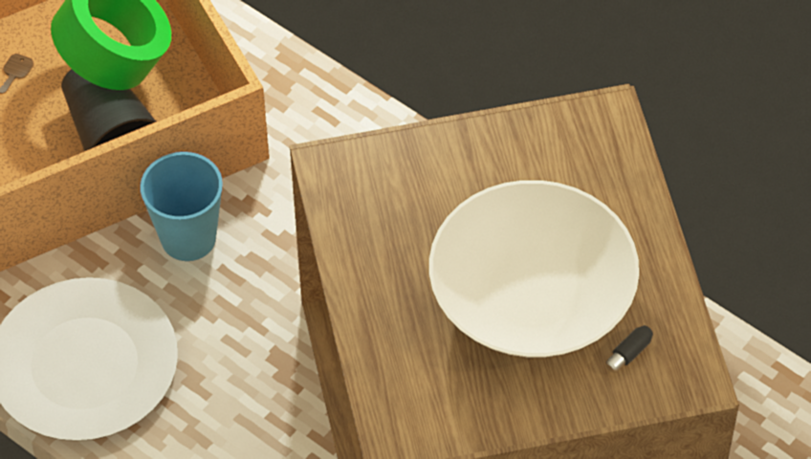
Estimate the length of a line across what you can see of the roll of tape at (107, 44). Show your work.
Real size ≈ 11.3 cm
Edge pixels: (54, 44), (168, 44)
Size in pixels = 168 - 54 = 114 px
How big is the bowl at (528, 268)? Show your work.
Real size ≈ 17.5 cm
Edge pixels: (429, 268), (638, 268)
Size in pixels = 638 - 429 = 209 px
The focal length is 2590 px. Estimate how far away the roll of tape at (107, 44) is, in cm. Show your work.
Depth = focal length · real size / size in pixels = 2590 · 11.3 / 114 = 256.7 cm
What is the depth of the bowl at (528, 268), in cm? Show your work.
Depth = focal length · real size / size in pixels = 2590 · 17.5 / 209 = 216.9 cm
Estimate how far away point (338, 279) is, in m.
2.226
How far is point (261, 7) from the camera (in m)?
3.709
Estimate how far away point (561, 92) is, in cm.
362.2
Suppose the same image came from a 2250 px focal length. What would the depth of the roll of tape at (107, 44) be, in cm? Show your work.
Depth = focal length · real size / size in pixels = 2250 · 11.3 / 114 = 223.0 cm
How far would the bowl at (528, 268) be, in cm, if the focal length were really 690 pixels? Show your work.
Depth = focal length · real size / size in pixels = 690 · 17.5 / 209 = 57.8 cm
